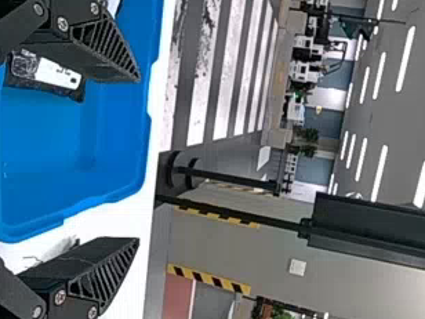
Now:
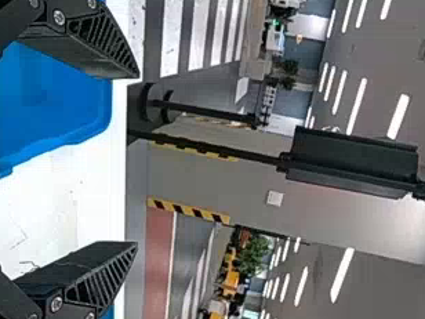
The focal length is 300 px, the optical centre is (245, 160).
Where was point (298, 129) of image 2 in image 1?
[319, 195]
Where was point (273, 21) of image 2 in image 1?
[293, 94]
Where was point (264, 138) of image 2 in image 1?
[285, 204]
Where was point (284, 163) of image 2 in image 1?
[306, 229]
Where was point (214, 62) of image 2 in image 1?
[237, 132]
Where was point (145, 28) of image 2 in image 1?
[176, 103]
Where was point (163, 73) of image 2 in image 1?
[189, 143]
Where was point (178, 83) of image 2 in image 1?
[203, 151]
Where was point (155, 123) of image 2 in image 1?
[179, 189]
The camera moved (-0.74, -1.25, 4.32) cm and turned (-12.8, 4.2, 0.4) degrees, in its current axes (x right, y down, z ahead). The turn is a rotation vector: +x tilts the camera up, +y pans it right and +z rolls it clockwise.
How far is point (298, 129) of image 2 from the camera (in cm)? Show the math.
Match in image 1: (319, 195)
Lens distortion: small
With the camera's turn undone = (319, 195) rotated by (12.8, -4.2, -0.4) degrees = (296, 127)
Shift in x = 296 - 298 = -2 px, too small to triangulate
Depth by eye ≈ 174.8 cm
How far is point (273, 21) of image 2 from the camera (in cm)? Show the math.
Match in image 1: (293, 94)
Lens distortion: small
With the camera's turn undone = (293, 94) rotated by (12.8, -4.2, -0.4) degrees = (273, 19)
Shift in y = 19 - 21 = -2 px, too small to triangulate
Depth by eye ≈ 881.9 cm
